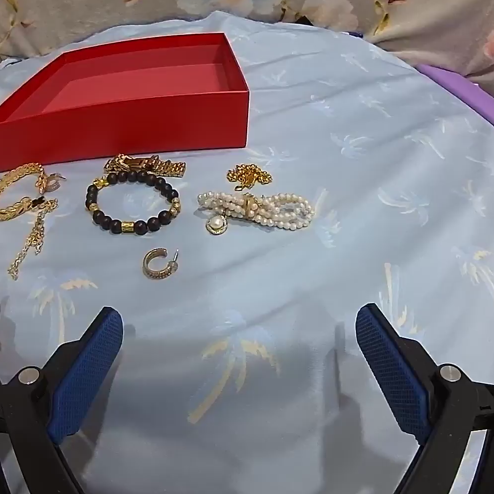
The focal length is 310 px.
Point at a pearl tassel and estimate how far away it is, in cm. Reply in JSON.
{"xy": [292, 212], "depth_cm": 19.3}
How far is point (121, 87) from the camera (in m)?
0.342
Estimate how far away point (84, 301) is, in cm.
14.4
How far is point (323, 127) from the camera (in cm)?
28.2
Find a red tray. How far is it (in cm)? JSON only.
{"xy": [51, 117], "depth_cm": 19.7}
